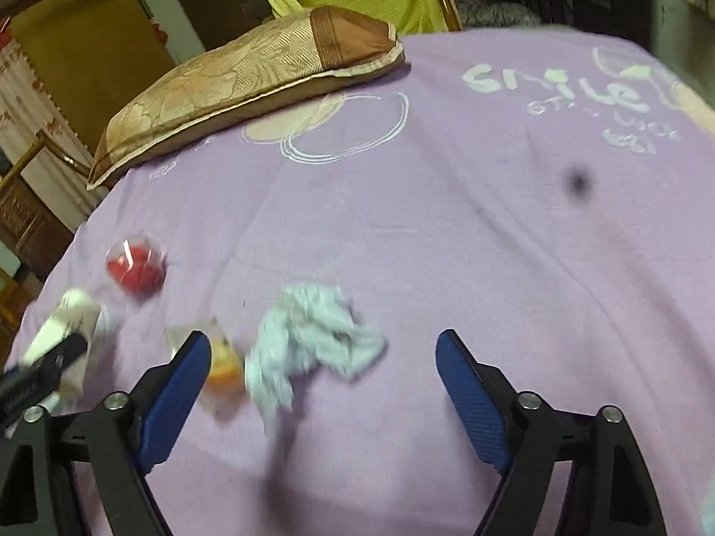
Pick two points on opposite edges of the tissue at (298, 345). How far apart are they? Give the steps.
Physical span: about 6.2 cm
Opposite edges: (243, 382), (351, 311)
Span in pixels = sqrt((351 - 243)^2 + (382 - 311)^2) = 129 px
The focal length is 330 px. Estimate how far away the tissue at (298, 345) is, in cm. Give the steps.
Distance = focal length * physical span / span in pixels = 330 * 6.2 / 129 = 15.9 cm
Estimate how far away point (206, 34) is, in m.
1.80
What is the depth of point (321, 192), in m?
0.26
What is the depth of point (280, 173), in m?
0.30
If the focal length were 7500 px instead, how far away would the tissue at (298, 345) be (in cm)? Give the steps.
Distance = focal length * physical span / span in pixels = 7500 * 6.2 / 129 = 360.5 cm
